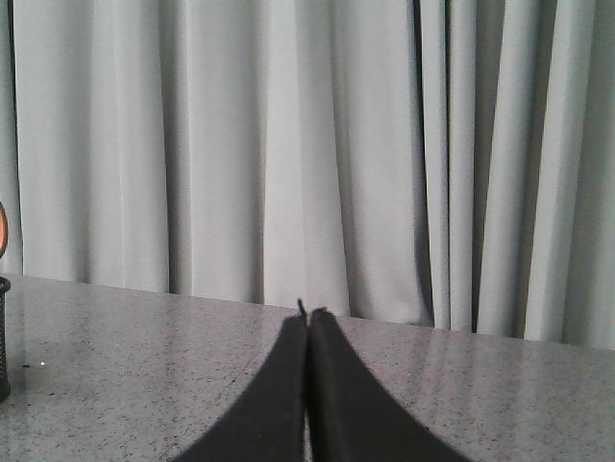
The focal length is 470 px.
<question>the depth at the spot at pixel <236, 221>?</question>
<answer>~697 mm</answer>
<question>Estimate, in the real 3D scene, the distance from the spot at pixel <500, 256> to the spot at pixel <559, 172>.</question>
<answer>~125 mm</answer>
<question>What distance is the spot at pixel <421, 195> from the camera at?</question>
<answer>~645 mm</answer>
<question>Please report the distance between the lens and the spot at pixel <126, 207>.</question>
<answer>~717 mm</answer>
<question>Measure the spot at pixel <160, 282> to the spot at pixel <311, 169>, straight line.</question>
<answer>~300 mm</answer>
<question>What's the depth to the spot at pixel <311, 169>?</question>
<answer>~641 mm</answer>
